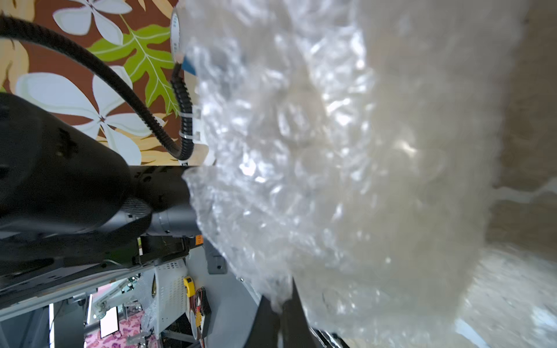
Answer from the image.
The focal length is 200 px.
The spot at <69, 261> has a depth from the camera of 15.0cm.
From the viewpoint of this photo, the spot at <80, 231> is 11.9cm away.
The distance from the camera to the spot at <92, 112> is 48.6cm.
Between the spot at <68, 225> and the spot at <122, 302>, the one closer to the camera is the spot at <68, 225>.
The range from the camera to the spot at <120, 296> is 109.2cm.
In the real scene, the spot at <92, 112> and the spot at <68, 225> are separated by 53.9cm, point to point.
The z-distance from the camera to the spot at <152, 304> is 68.2cm.
